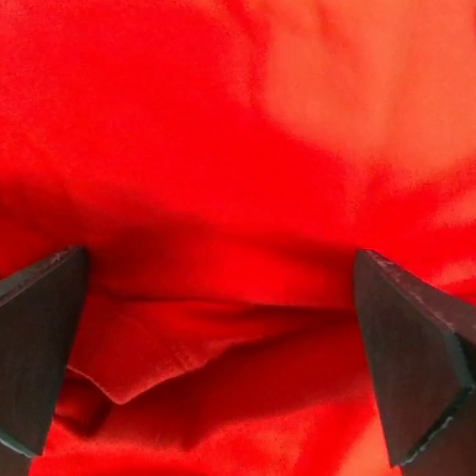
| the red cloth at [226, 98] fingertip range | 5 centimetres |
